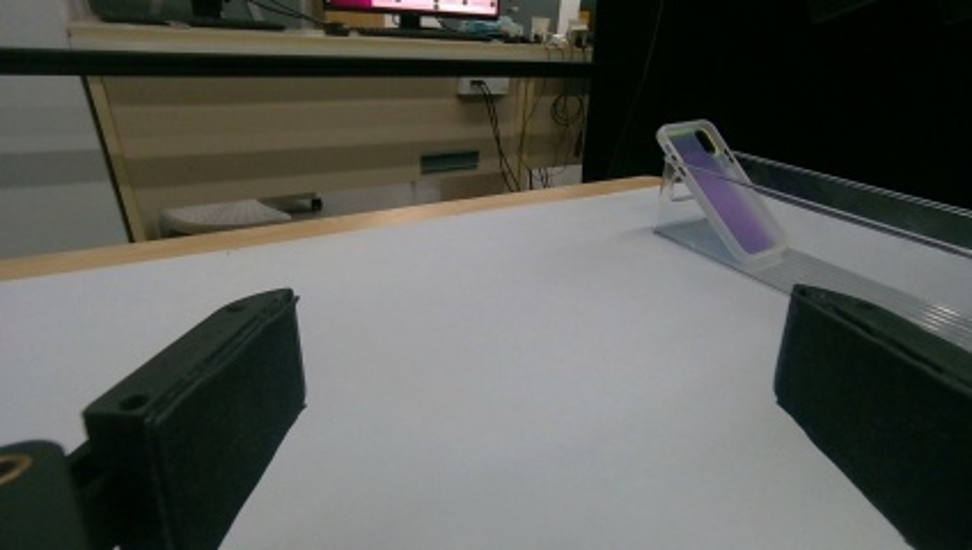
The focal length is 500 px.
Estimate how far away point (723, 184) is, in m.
0.443
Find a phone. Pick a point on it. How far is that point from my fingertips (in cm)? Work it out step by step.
Where the fingertips would meet: at (528, 307), depth ≈ 11.4 cm
Phone: at (700, 156), depth ≈ 45.9 cm
Forward = object depth − fingertip depth = 45.9 − 11.4 = 34.5 cm
Right of the fingertips ≈ 18.8 cm
Down from the fingertips ≈ -11.7 cm
Straight-line distance = √(forward² + right² + down²) = √(34.5² + 18.8² + (-11.7)²) = 41.0 cm
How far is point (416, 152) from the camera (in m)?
1.550
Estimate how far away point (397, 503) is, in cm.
19.6
